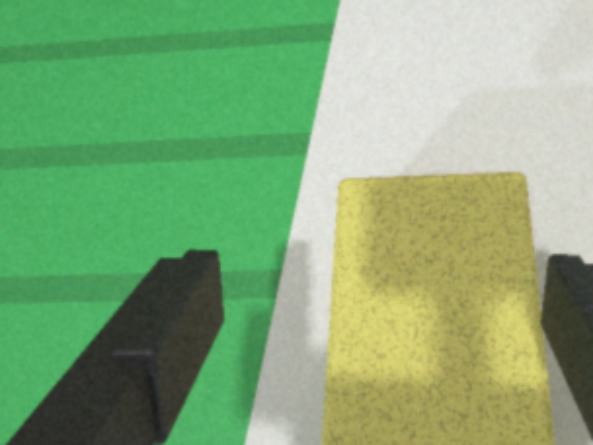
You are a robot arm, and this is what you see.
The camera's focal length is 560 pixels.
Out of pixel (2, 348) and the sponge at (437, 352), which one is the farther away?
pixel (2, 348)
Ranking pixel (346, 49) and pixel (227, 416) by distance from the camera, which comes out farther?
pixel (346, 49)
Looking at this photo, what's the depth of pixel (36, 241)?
9.5 in
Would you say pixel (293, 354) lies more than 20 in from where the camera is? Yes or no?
no
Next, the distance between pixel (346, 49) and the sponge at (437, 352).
5.5 in
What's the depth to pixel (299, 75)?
9.4 in
